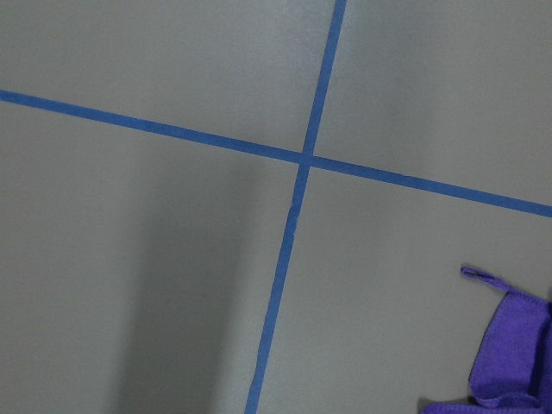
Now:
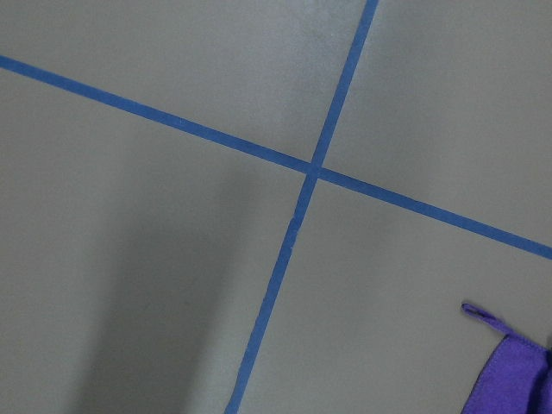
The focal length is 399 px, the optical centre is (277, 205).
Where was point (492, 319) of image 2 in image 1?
[491, 279]
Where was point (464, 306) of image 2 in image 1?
[463, 269]
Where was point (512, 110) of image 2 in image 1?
[489, 78]
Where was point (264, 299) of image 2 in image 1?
[274, 284]
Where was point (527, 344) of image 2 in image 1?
[528, 299]
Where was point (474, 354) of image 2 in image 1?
[478, 313]
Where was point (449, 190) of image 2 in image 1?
[437, 162]
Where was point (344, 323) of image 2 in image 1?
[351, 298]
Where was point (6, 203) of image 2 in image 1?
[32, 224]
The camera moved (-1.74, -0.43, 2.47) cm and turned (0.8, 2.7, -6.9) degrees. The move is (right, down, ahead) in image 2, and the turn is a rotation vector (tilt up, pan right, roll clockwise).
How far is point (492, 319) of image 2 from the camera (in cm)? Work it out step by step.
In image 1: (491, 279)
Lens distortion: small
Corrected for the turn = (491, 279) rotated by (-0.8, -2.7, 6.9) degrees = (458, 307)
Shift in x = 458 - 492 = -34 px
Pixels from centre = 458 - 277 = 181 px
Depth = (focal length * move right - pixels from centre * move ahead) / shift = (399 * (-1.74) - 181 * 2.47) / (-34) = (-694.26 - 447.07) / (-34) = -1141.33 / (-34) = 33.6 cm
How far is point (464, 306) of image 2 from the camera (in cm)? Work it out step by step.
In image 1: (463, 269)
Lens distortion: small
Corrected for the turn = (463, 269) rotated by (-0.8, -2.7, 6.9) degrees = (432, 294)
Shift in x = 432 - 464 = -32 px
Pixels from centre = 432 - 277 = 155 px
Depth = (focal length * move right - pixels from centre * move ahead) / shift = (399 * (-1.74) - 155 * 2.47) / (-32) = (-694.26 - 382.85) / (-32) = -1077.11 / (-32) = 33.7 cm
